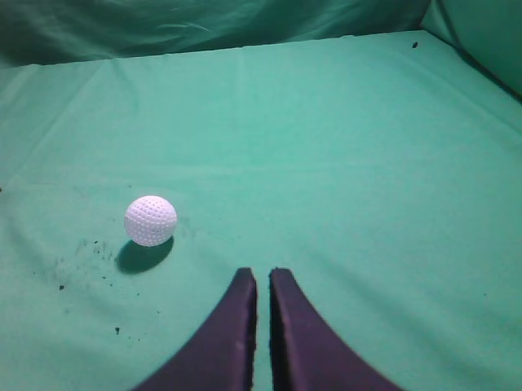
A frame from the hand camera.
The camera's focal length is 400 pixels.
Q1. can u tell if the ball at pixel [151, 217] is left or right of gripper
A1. Going by the photo, left.

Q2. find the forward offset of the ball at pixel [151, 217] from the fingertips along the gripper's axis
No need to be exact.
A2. About 7 inches, forward only.

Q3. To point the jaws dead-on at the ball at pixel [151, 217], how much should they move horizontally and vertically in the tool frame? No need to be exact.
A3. Move the gripper 3 inches to the left and 3 inches down.

